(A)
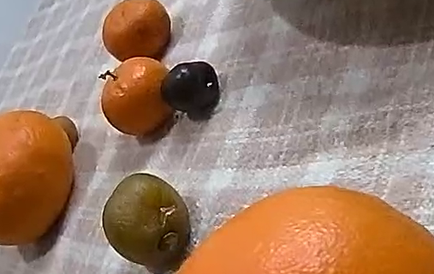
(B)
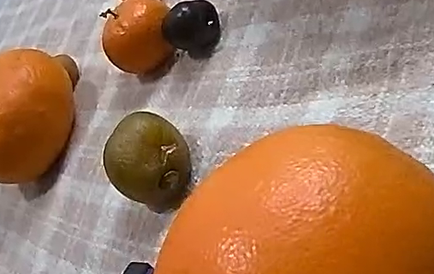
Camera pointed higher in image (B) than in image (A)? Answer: no
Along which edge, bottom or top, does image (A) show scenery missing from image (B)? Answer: top
